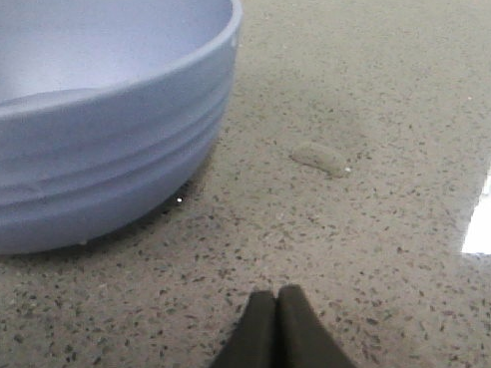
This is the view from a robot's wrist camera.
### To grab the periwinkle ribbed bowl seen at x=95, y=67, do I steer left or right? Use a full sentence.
Relative to my fingers, the periwinkle ribbed bowl seen at x=95, y=67 is on my left.

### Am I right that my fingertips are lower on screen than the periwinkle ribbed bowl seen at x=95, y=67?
Yes.

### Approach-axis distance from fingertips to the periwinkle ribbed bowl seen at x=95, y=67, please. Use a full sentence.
Looking down the gripper's axis, the fingertips are behind the periwinkle ribbed bowl seen at x=95, y=67 by 0.153 metres.

